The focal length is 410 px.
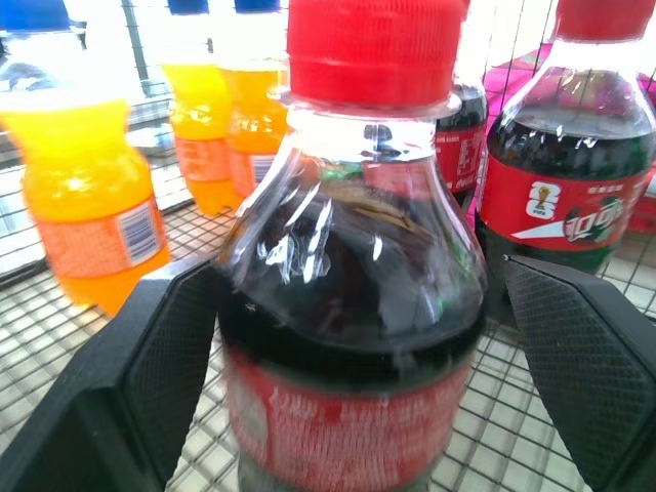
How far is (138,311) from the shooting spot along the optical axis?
0.066 metres

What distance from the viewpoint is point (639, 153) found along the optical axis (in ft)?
0.520

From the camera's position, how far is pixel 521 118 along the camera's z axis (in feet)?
0.568

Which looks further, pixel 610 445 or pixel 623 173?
pixel 623 173

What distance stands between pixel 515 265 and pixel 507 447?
12.1 cm

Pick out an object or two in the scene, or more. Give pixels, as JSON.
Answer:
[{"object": "bottle", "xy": [353, 306]}]

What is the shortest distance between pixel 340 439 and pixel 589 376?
1.79 inches

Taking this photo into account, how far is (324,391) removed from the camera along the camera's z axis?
0.072m

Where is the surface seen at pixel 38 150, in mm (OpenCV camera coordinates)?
(-137, -45, 190)

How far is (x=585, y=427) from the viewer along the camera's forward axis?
6.9 centimetres

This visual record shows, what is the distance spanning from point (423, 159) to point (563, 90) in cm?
12.7

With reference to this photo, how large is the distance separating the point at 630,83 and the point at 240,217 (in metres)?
0.166

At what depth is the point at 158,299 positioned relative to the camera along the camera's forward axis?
0.069m

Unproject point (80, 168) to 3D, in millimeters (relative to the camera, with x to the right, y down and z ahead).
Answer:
(-121, -38, 198)

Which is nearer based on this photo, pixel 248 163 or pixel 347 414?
pixel 347 414

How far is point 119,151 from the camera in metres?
0.206

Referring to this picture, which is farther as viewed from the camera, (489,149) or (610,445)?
(489,149)

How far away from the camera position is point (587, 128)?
0.158m
